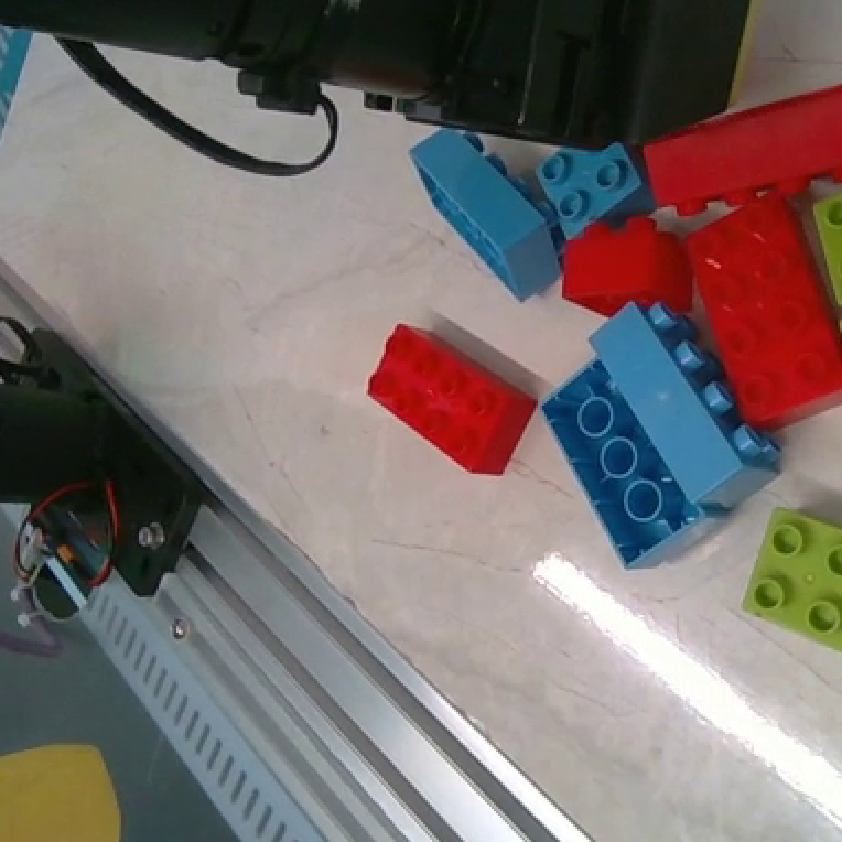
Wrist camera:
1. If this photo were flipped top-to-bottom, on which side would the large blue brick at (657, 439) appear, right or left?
right
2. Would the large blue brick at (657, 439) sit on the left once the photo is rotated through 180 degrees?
yes
